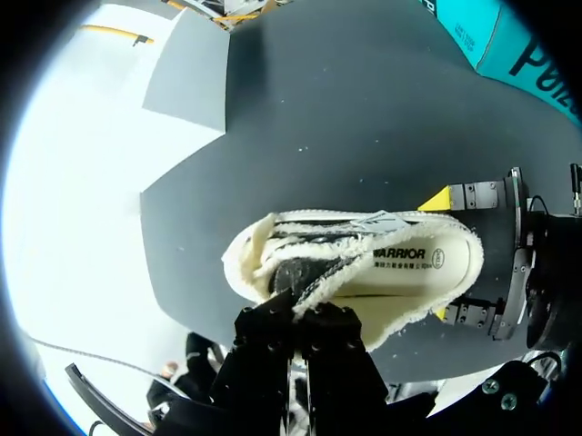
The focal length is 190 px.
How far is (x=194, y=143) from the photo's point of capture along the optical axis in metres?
0.250

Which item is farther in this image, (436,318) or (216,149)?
(216,149)

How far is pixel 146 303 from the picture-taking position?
967mm

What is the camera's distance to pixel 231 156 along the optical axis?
0.819 ft

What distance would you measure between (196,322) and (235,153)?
357 mm

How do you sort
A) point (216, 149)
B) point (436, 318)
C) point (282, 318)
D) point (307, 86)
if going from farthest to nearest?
point (216, 149) > point (307, 86) > point (436, 318) > point (282, 318)

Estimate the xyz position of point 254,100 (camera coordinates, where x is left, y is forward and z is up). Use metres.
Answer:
(0.059, 0.226, 0.173)

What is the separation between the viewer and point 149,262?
1.387ft

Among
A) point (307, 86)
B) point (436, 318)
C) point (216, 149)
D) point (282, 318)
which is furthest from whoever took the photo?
point (216, 149)

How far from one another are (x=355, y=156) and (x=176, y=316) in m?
0.528

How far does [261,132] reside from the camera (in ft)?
0.741

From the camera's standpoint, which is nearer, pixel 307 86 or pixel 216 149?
pixel 307 86

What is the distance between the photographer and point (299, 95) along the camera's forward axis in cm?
19.9

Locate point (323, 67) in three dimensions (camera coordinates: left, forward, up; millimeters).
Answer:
(-34, 181, 194)

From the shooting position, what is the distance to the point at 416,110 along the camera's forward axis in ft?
0.478

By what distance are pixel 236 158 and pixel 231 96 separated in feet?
0.371

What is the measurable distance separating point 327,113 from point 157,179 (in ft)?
1.295

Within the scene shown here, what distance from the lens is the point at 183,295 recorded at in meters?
0.348

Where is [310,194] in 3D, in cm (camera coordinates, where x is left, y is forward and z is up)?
(-1.6, 20.6, 3.0)

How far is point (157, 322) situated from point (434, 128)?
5.466 ft

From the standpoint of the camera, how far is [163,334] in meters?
1.005

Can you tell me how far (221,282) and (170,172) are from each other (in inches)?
9.75

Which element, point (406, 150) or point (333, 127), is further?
point (333, 127)
